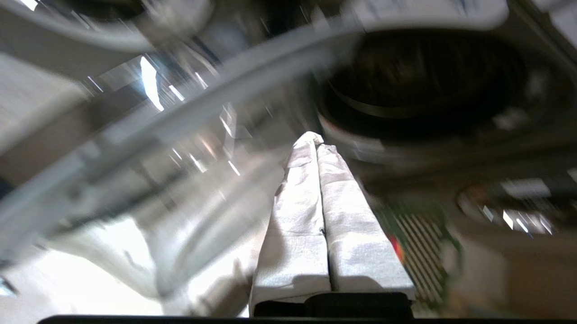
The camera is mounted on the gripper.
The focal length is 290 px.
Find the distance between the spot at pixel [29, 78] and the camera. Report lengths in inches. 32.7
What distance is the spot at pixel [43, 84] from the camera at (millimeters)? 842
